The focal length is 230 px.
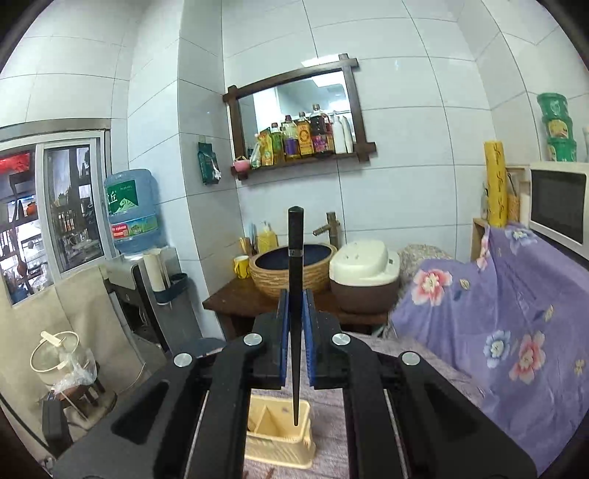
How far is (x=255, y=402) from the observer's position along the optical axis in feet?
0.92

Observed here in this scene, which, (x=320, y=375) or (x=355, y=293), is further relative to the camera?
(x=355, y=293)

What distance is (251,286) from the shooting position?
1.06 m

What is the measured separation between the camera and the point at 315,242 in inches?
47.29

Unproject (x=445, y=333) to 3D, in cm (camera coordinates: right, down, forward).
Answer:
(47.4, 30.1, 55.3)

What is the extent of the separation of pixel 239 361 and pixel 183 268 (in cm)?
112.0

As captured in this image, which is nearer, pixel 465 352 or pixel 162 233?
pixel 465 352

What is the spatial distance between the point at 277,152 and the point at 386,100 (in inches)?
24.11

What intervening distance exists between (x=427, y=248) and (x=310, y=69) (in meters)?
1.05

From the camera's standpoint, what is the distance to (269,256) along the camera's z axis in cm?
109.2

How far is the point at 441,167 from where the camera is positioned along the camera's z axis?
0.89 m

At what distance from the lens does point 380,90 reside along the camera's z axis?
880mm

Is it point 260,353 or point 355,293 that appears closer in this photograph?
point 260,353

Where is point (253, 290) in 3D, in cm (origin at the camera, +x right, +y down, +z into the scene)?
(-19.4, 24.4, 102.3)

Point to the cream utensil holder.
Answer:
(280, 438)

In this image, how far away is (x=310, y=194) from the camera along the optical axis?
1150mm

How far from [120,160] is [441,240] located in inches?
71.88

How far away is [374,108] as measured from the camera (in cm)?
92.2

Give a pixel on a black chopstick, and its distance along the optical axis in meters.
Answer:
(295, 279), 0.106 meters
